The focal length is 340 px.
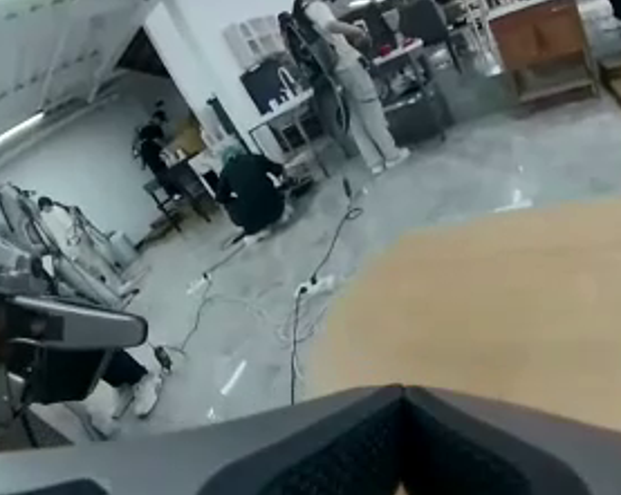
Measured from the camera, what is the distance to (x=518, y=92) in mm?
2025

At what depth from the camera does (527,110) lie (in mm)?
2064

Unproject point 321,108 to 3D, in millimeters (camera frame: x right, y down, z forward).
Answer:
(55, -1041, 2426)

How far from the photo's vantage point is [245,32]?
14.816ft

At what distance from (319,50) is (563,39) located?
1693mm

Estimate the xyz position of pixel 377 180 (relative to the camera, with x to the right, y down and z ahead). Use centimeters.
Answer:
(50.8, -52.1, 252.9)

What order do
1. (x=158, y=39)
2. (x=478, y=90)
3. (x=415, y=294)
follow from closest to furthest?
(x=415, y=294) < (x=478, y=90) < (x=158, y=39)

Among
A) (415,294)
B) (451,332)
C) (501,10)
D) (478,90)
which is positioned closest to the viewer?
(451,332)

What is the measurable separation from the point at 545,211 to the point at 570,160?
120.1 cm

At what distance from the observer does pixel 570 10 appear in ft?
4.463

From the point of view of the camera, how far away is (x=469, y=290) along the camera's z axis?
1.796 ft

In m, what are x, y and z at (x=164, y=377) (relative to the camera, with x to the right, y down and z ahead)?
(-0.878, 0.764, 1.978)

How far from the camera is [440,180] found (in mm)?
1963

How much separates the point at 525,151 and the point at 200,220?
14.035ft

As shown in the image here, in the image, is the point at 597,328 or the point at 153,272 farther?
the point at 153,272

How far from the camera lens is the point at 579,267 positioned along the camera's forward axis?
427mm

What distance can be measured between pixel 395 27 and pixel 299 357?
313.1 cm

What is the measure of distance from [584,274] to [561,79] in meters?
2.416

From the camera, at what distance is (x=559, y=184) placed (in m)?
1.261

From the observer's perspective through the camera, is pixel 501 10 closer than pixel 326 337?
No

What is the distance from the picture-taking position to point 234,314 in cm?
209.8

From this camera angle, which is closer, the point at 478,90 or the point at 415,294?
the point at 415,294

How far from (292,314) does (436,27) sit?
2.845 meters
